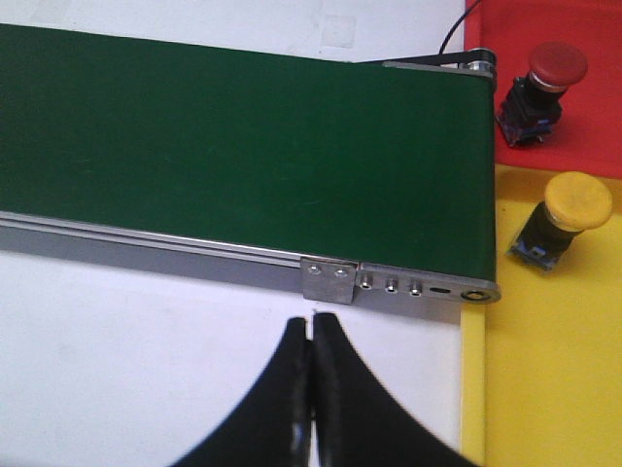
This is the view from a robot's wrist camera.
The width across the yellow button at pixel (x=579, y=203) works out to 3.7 cm.
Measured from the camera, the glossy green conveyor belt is 30.3 cm away.
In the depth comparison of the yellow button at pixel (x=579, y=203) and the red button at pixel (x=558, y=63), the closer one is the yellow button.
